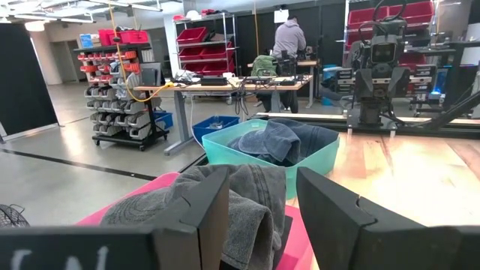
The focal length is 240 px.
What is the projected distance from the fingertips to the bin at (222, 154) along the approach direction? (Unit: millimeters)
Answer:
372 millimetres
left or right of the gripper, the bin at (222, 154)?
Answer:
Left
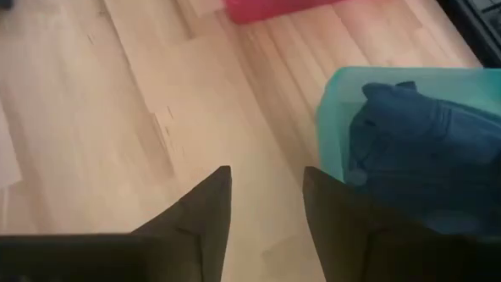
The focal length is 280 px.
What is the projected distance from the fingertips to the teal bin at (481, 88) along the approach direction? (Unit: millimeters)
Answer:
189 millimetres
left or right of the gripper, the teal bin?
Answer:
Right
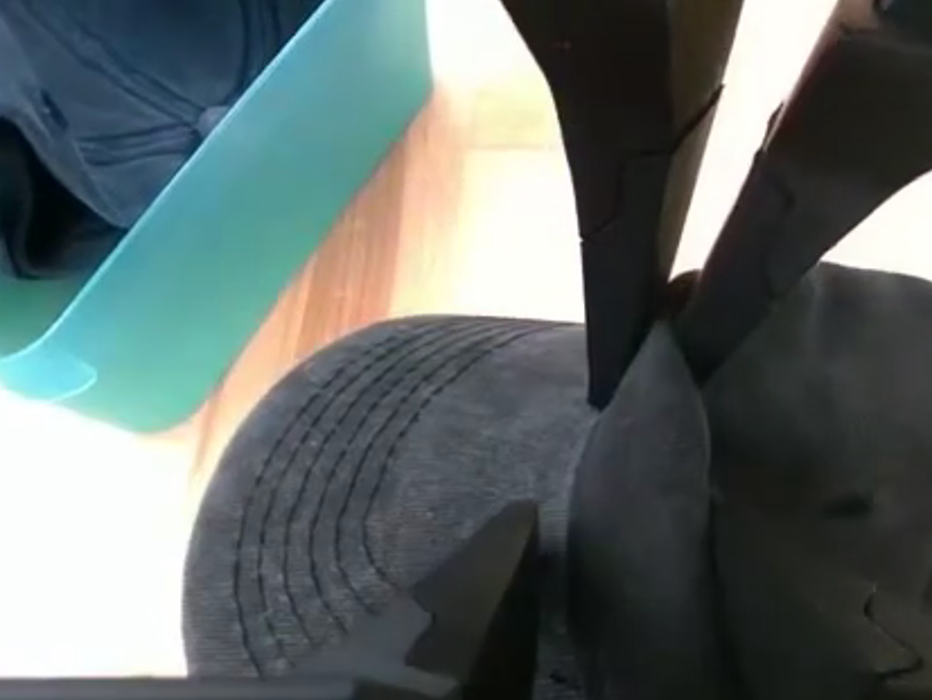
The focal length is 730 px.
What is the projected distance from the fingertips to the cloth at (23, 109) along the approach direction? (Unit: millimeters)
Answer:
66 millimetres
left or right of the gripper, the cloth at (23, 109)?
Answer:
Left
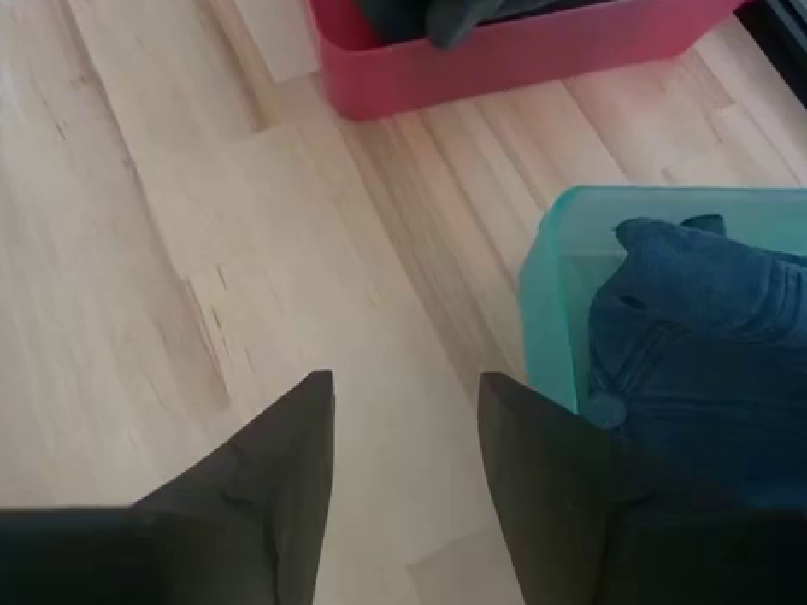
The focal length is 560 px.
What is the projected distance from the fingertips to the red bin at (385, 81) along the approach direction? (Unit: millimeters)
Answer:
212 millimetres
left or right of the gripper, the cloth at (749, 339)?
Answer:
Right
